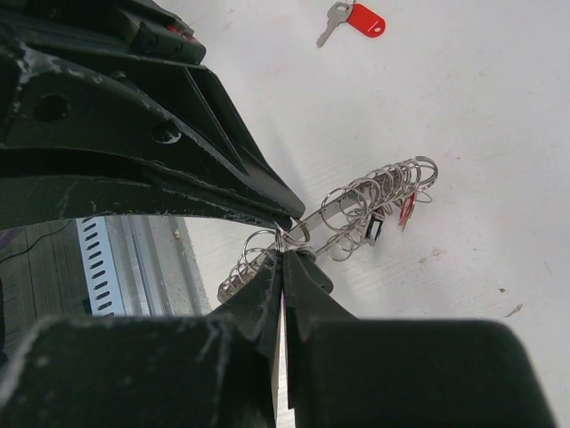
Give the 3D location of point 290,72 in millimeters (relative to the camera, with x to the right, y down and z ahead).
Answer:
(5, -146, 353)

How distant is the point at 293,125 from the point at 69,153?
0.262 metres

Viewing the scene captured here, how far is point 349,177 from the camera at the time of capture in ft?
1.023

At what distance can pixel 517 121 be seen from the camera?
285 mm

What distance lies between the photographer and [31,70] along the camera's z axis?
0.067 meters

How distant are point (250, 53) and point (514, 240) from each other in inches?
12.10

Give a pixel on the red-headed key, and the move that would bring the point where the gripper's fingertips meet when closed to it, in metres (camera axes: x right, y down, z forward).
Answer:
(363, 20), offset (0.079, -0.212, 0.192)

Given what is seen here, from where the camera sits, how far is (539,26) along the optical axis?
29.7 centimetres

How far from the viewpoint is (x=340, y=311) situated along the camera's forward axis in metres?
0.084

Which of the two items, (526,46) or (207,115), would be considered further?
(526,46)

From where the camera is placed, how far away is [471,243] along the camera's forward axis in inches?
10.77

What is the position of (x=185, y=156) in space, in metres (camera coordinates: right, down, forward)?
(-0.033, -0.020, 0.113)

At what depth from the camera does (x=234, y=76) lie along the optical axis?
1.214 ft

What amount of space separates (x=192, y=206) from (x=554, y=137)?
29.5 centimetres

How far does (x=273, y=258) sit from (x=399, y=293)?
182mm

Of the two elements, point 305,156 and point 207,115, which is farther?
point 305,156

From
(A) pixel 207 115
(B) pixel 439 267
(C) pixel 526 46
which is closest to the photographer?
(A) pixel 207 115

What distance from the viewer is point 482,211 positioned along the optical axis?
27.7 cm
